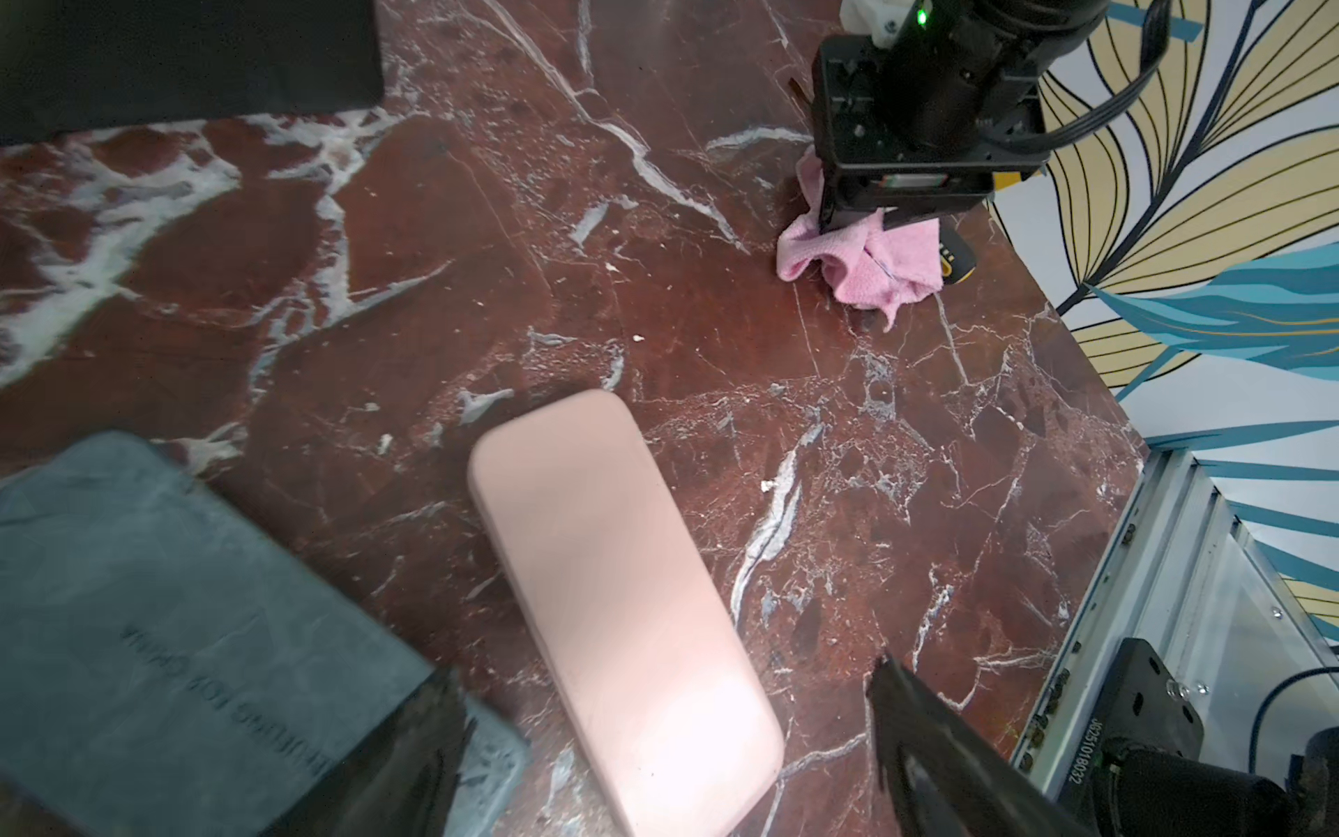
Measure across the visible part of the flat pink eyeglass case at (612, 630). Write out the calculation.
True size ≈ 7.1 cm
Edges: (544, 662), (714, 584)
Apparent size = √((714 − 544)² + (662 − 584)²) = 187 px
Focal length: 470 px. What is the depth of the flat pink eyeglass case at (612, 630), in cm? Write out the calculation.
Distance = focal length × true size / apparent size = 470 × 7.1 / 187 = 17.8 cm
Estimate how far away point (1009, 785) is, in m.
0.063
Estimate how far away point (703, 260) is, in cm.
28.1
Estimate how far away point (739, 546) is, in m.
0.238
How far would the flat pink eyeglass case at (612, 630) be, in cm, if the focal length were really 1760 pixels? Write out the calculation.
Distance = focal length × true size / apparent size = 1760 × 7.1 / 187 = 66.8 cm
